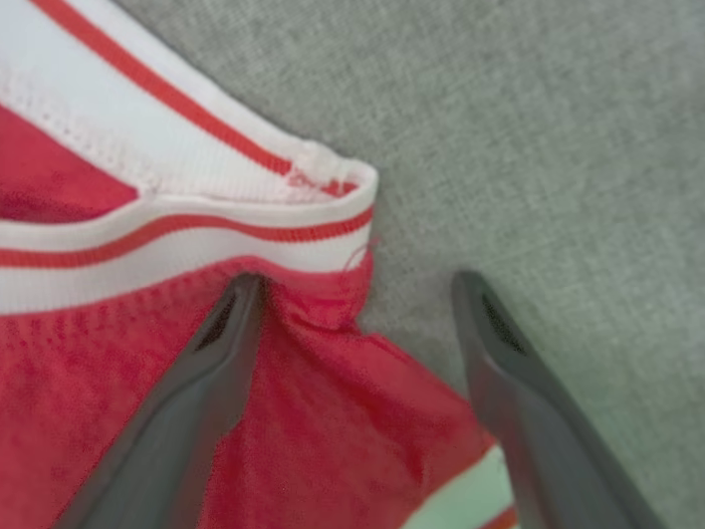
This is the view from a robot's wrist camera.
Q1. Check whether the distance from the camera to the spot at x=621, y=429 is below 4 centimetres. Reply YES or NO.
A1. NO

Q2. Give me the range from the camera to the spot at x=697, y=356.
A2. approx. 8.5 centimetres

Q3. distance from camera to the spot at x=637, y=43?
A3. approx. 7.3 centimetres

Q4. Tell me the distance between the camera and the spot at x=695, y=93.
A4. approx. 6.9 centimetres

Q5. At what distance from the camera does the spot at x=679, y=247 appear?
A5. approx. 7.9 centimetres

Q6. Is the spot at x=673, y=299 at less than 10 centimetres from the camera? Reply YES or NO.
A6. YES

